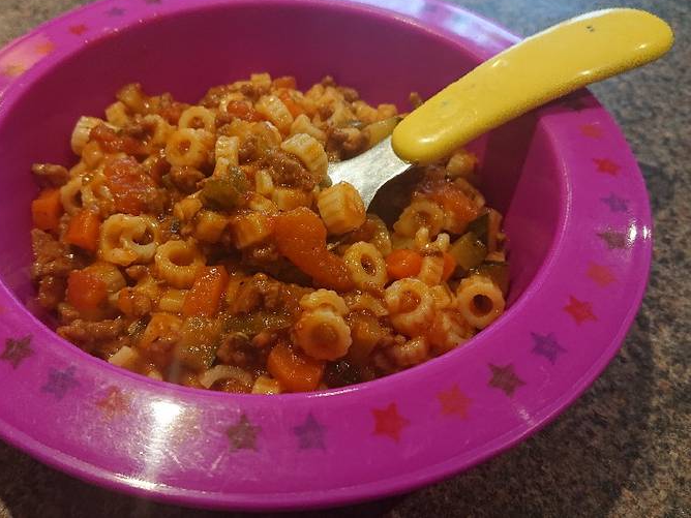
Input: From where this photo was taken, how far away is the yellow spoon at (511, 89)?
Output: around 222 mm
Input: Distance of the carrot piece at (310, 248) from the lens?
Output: around 216 mm
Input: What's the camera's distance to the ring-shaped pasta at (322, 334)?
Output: around 201 mm
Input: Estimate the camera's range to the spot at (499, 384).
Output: around 183 mm
